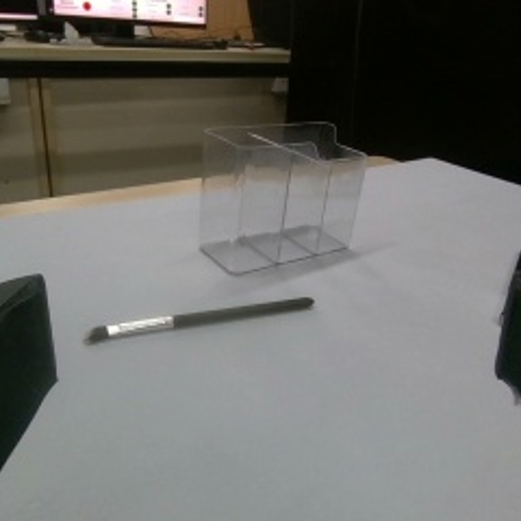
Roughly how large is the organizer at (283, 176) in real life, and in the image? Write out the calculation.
True span ≈ 13.2 cm
Edge pixels: (202, 197), (359, 197)
Span in the image = 359 − 202 = 157 px
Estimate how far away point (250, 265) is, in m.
0.37
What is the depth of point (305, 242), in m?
0.39
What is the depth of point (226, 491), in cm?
19.9
